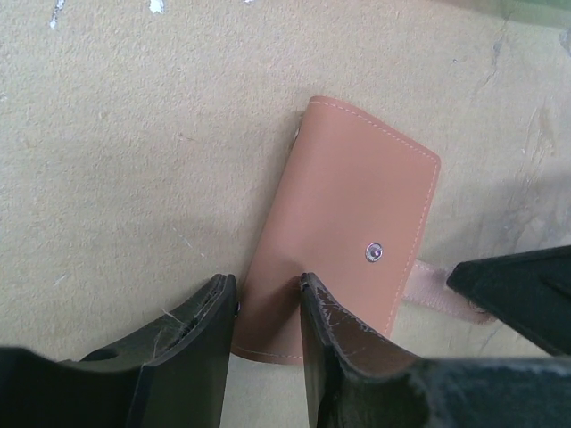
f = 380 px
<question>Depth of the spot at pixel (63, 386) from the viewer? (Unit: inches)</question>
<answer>approx. 1.6 inches</answer>
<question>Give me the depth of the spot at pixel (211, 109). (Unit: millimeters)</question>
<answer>approx. 144 millimeters</answer>
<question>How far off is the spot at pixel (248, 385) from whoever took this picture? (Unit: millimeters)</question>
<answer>approx. 162 millimeters</answer>
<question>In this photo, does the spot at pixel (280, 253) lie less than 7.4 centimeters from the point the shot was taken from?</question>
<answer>no</answer>
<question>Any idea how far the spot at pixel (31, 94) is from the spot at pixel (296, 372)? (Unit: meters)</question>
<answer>approx. 0.148 meters</answer>
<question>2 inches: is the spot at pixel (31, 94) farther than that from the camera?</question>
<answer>yes</answer>
